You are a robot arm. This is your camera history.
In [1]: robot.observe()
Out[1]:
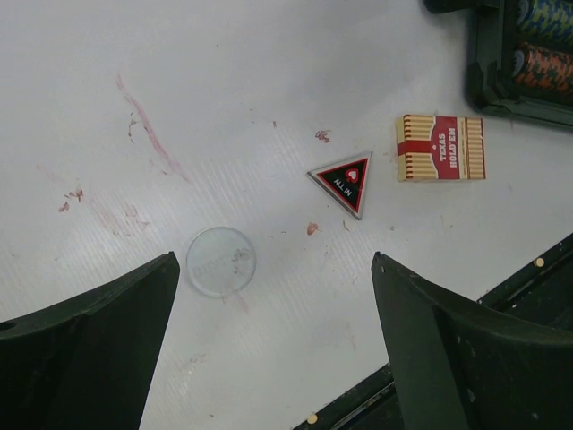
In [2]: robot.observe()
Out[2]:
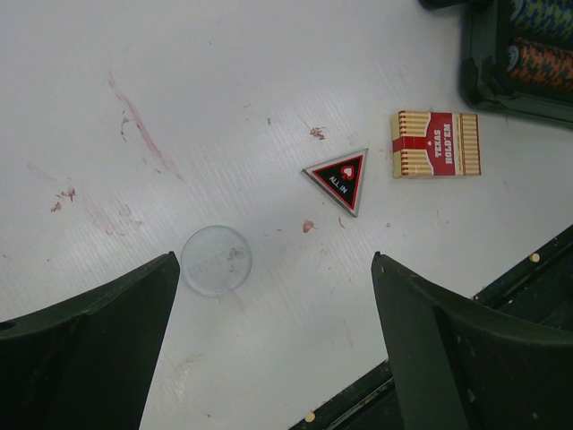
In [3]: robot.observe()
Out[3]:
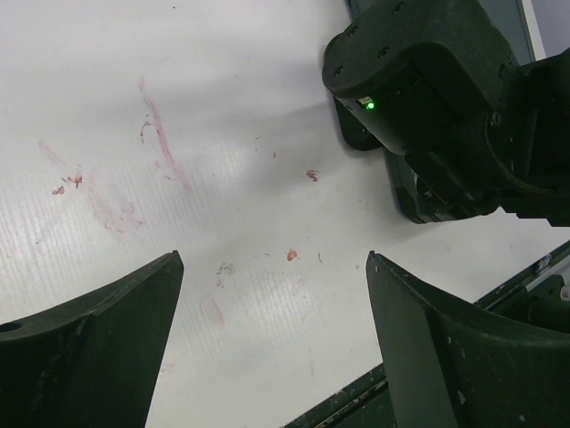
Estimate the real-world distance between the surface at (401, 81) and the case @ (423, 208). Straight-line distance, the surface at (401, 81) to the case @ (423, 208): 27.3 centimeters.
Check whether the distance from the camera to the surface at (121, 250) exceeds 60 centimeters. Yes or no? No
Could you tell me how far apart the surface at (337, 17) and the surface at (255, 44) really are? From the surface at (337, 17) to the surface at (255, 44) it is 12.4 centimeters.
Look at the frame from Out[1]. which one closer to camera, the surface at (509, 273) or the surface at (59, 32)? In the depth comparison of the surface at (509, 273) and the surface at (59, 32), the closer one is the surface at (59, 32).
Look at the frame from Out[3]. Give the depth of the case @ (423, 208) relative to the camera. Measured from the camera, the case @ (423, 208) is 40.6 centimeters away.
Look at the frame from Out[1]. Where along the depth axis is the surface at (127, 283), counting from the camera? From the lens, the surface at (127, 283) is about 10.8 centimeters away.
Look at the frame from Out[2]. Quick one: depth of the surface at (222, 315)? The range from the camera to the surface at (222, 315) is 31.7 centimeters.
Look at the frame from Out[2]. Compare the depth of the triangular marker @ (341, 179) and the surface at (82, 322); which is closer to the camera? Weighing the triangular marker @ (341, 179) against the surface at (82, 322) for camera distance, the nearer is the surface at (82, 322).
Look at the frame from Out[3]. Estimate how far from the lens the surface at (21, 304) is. The depth of the surface at (21, 304) is 27.0 centimeters.
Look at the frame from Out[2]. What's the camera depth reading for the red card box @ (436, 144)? In camera coordinates, the red card box @ (436, 144) has a depth of 35.1 centimeters.
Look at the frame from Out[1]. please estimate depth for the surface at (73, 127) Along the camera's viewing axis, the surface at (73, 127) is 29.8 centimeters out.
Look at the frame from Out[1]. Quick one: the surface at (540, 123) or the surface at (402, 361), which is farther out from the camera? Checking the surface at (402, 361) against the surface at (540, 123), the farther from the camera turns out to be the surface at (540, 123).
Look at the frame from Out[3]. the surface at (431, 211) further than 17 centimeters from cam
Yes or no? Yes
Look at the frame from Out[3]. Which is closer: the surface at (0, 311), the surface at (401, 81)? Comparing how far the surface at (0, 311) and the surface at (401, 81) are from the camera, the nearer is the surface at (401, 81).
